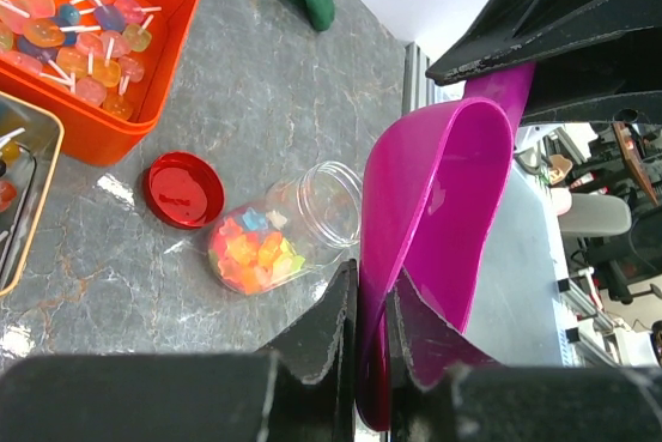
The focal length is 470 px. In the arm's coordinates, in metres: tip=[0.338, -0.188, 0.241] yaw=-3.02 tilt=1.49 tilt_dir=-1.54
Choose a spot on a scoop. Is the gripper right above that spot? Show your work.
Scoop: pixel (410, 203)
Going straight down, the gripper lands at: (101, 390)
Error right in the image ≈ -0.015 m (as if seen from straight overhead; perspective puts the point's pixel right of the landing spot)
Error up in the image ≈ 0.005 m
Image right, in the arm's axes = (cos(yaw), sin(yaw)) = (cos(-3.02), sin(-3.02)) = (-0.993, -0.121)
Image up, in the arm's axes = (-sin(yaw), cos(yaw)) = (0.121, -0.993)
Move = error right × image right + error up × image up = -0.015 × (-0.993, -0.121) + 0.005 × (0.121, -0.993) = (0.015, -0.003) m
New position = tip + move = (0.338, -0.188) + (0.015, -0.003) = (0.353, -0.191) m
Distance to move = √(0.015² + (-0.003)²) = 0.015 m
Lined up (within 0.02 m)? 0.015 < 0.02, so yes
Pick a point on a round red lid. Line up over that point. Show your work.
Round red lid: pixel (183, 188)
Going straight down, the gripper lands at: (101, 390)
Error right in the image ≈ 0.017 m
Error up in the image ≈ 0.161 m
Image right, in the arm's axes = (cos(yaw), sin(yaw)) = (cos(-3.02), sin(-3.02)) = (-0.993, -0.121)
Image up, in the arm's axes = (-sin(yaw), cos(yaw)) = (0.121, -0.993)
Move = error right × image right + error up × image up = 0.017 × (-0.993, -0.121) + 0.161 × (0.121, -0.993) = (0.003, -0.162) m
New position = tip + move = (0.338, -0.188) + (0.003, -0.162) = (0.341, -0.350) m
Distance to move = √(0.003² + (-0.162)²) = 0.162 m
Lined up to begin with (within 0.02 m)? 0.162 ≥ 0.02, so no
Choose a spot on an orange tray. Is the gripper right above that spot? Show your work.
Orange tray: pixel (98, 139)
Going straight down, the gripper lands at: (101, 390)
Error right in the image ≈ -0.058 m
Error up in the image ≈ 0.145 m
Image right, in the arm's axes = (cos(yaw), sin(yaw)) = (cos(-3.02), sin(-3.02)) = (-0.993, -0.121)
Image up, in the arm's axes = (-sin(yaw), cos(yaw)) = (0.121, -0.993)
Move = error right × image right + error up × image up = -0.058 × (-0.993, -0.121) + 0.145 × (0.121, -0.993) = (0.075, -0.137) m
New position = tip + move = (0.338, -0.188) + (0.075, -0.137) = (0.413, -0.325) m
Distance to move = √(0.075² + (-0.137)²) = 0.156 m
Lined up (within 0.02 m)? 0.156 ≥ 0.02, so no
